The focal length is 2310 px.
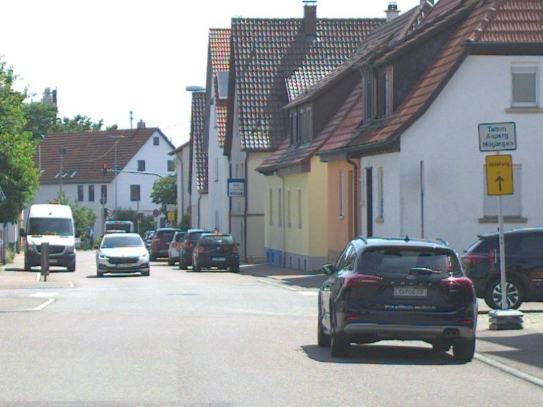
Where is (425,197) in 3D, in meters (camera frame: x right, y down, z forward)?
(3.97, -0.15, 59.50)

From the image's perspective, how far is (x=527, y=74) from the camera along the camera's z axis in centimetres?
5979

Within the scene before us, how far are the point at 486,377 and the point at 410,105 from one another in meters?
39.0

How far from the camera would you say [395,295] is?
27.9 m

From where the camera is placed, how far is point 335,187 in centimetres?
7969

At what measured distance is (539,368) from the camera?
87.8 ft

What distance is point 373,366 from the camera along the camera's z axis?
88.6ft

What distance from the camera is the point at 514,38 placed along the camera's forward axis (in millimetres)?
59393

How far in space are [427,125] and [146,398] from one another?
38.6m

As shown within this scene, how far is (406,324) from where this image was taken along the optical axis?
2794 centimetres

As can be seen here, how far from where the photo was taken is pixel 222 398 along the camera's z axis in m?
21.5

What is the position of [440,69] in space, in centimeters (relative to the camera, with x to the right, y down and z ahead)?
(466, -371, 6428)

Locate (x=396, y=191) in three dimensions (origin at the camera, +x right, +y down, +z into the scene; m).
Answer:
(3.43, -0.33, 63.36)

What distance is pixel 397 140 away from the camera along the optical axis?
6103cm
